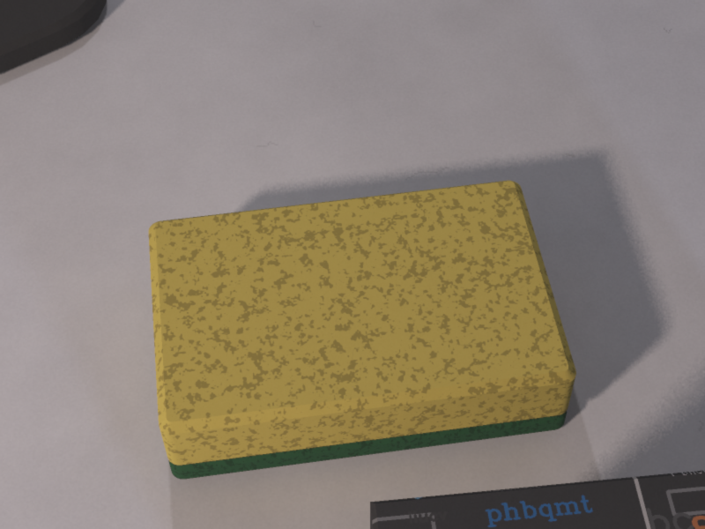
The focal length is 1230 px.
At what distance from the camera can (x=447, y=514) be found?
0.197 meters

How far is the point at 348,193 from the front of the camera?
1.135 ft

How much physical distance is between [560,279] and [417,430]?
0.066 meters

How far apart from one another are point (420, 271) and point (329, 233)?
26 mm

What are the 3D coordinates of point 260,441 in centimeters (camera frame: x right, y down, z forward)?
(-2.1, 4.1, 28.2)

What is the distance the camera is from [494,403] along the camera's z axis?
28.3 centimetres

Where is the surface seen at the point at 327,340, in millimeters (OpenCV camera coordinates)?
(-6, 18, 286)

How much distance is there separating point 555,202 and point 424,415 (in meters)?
0.089

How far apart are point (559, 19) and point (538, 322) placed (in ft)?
0.450

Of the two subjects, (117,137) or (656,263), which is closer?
(656,263)

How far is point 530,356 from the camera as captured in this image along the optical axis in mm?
283

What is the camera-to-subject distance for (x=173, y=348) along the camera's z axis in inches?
11.24

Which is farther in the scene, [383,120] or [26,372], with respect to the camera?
[383,120]

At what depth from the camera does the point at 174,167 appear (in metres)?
0.353

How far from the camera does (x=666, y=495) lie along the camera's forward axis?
0.198 m

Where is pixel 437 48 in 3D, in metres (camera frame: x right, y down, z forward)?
(0.026, -0.067, 0.382)

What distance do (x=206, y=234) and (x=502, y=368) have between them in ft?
0.267

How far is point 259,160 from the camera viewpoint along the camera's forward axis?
0.354 metres

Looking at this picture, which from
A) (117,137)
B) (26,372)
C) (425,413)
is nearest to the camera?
(425,413)

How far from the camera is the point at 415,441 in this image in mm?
292

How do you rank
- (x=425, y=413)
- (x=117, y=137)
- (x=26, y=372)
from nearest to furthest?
(x=425, y=413) < (x=26, y=372) < (x=117, y=137)

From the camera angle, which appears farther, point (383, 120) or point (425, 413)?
point (383, 120)

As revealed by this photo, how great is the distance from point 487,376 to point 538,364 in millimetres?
12
